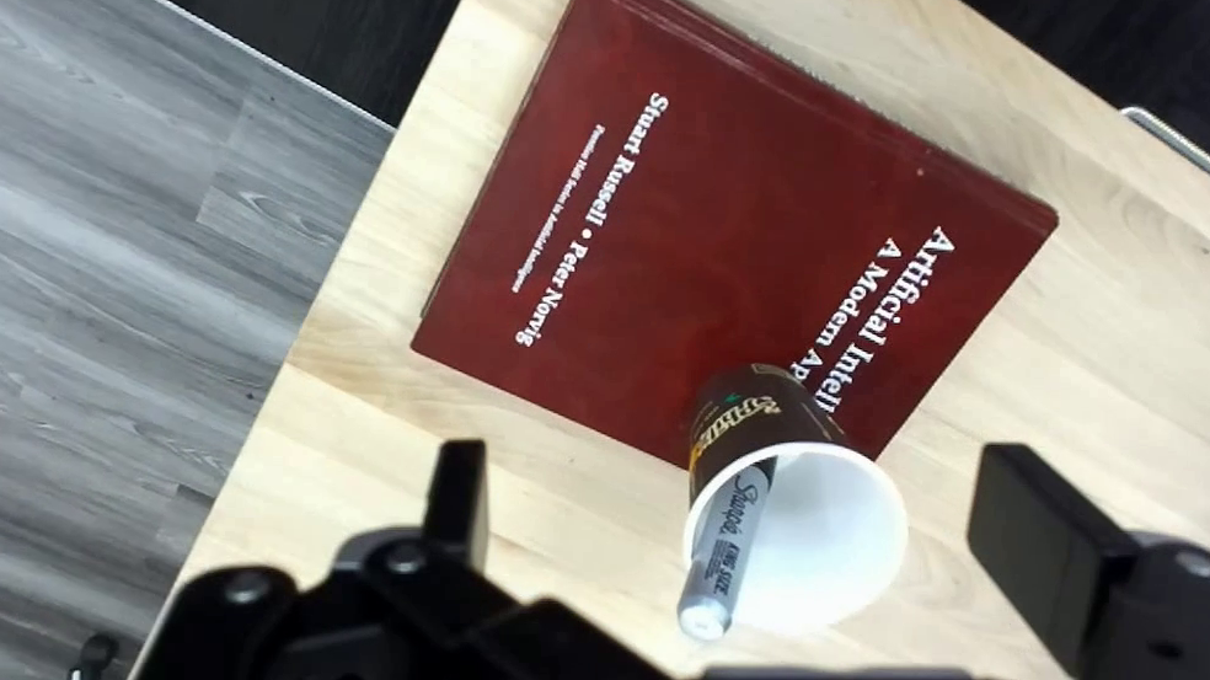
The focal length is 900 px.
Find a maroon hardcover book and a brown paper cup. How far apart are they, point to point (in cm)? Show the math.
Maroon hardcover book: pixel (724, 205), depth ≈ 40.9 cm
Brown paper cup: pixel (766, 422), depth ≈ 37.0 cm
Offset in the image plane ≈ 9.7 cm
Depth offset = 40.9 − 37.0 = 3.9 cm
Total distance = √(offset in the image plane² + depth offset²) = √(9.7² + 3.9²) = 10.5 cm
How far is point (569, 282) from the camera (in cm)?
42.6
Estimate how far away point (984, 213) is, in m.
0.409
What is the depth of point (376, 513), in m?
0.528
